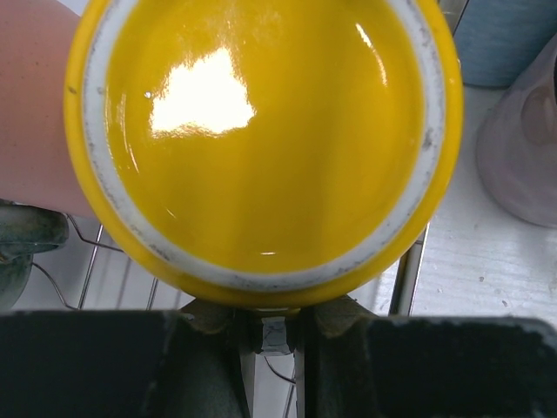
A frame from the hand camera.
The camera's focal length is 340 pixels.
The camera is separated from the spot at <131, 56> by 6.6 cm.
The spot at <500, 20> lies at roughly 15.1 cm from the camera.
The distance between the lens and the spot at <226, 269> is 7.1 cm.
Along the optical axis, the spot at <57, 205> is offset behind the spot at <412, 167> by 6.2 cm.
